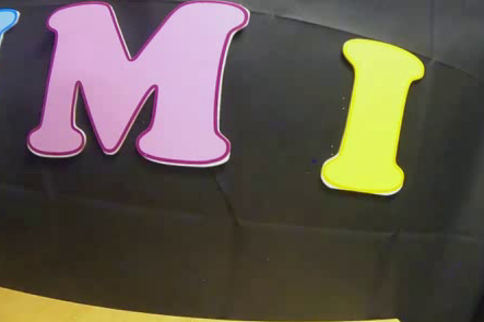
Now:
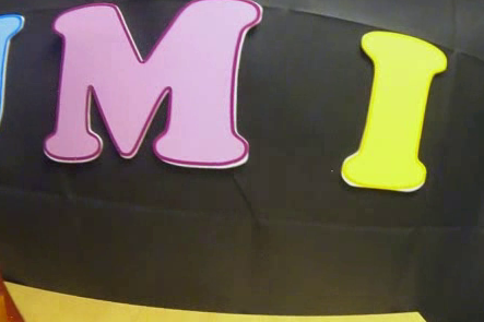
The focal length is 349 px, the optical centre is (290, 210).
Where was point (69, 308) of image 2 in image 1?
[42, 310]
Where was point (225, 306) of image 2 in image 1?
[203, 310]
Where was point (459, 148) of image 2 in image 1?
[436, 155]
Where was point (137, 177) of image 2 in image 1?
[118, 174]
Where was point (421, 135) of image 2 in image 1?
[399, 140]
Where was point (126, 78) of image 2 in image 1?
[114, 75]
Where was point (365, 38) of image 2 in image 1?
[347, 45]
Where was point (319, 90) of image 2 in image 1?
[301, 93]
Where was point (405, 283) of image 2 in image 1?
[384, 289]
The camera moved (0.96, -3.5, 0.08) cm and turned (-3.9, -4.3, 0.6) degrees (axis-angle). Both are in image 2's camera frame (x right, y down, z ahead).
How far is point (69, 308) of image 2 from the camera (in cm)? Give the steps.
In image 1: (42, 310)
Lens distortion: too large to triangulate
Estimated depth: about 55.7 cm
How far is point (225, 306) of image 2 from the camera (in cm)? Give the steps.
In image 1: (203, 310)
Lens distortion: too large to triangulate
Estimated depth: about 63.8 cm
